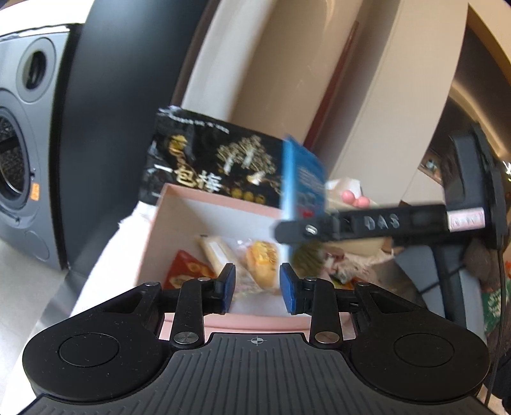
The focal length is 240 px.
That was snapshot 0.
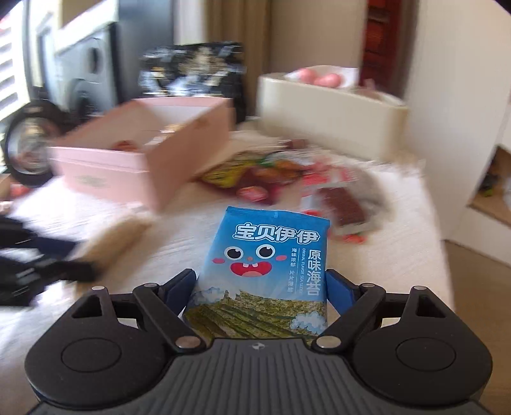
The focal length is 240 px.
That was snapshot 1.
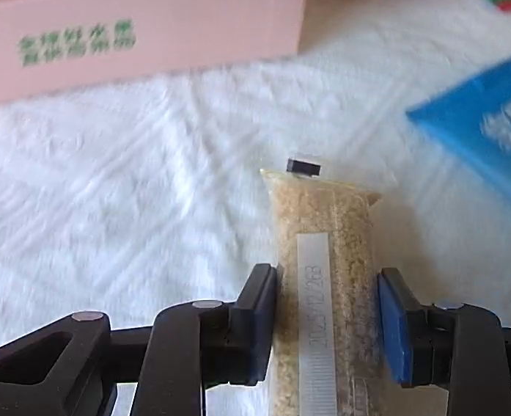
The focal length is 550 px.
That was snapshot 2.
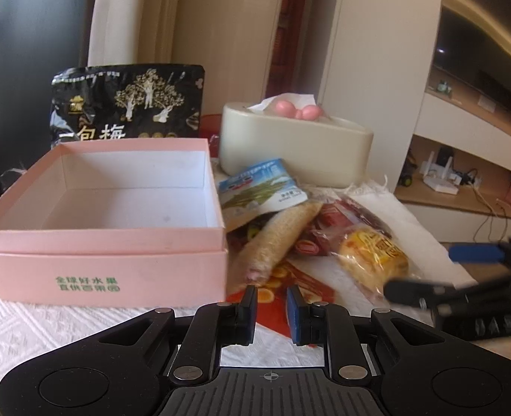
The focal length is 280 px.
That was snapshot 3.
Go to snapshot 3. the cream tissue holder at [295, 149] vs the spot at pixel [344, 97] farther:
The spot at pixel [344, 97].
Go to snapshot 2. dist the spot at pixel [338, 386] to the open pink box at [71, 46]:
6.5 inches.
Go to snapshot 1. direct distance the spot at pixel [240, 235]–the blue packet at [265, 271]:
1.3 inches.
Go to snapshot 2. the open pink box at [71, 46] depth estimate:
8.2 inches.
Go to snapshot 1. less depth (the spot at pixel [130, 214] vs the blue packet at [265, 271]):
The blue packet at [265, 271].
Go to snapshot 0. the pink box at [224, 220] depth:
13.7 inches.
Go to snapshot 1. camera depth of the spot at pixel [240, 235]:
6.1 inches.
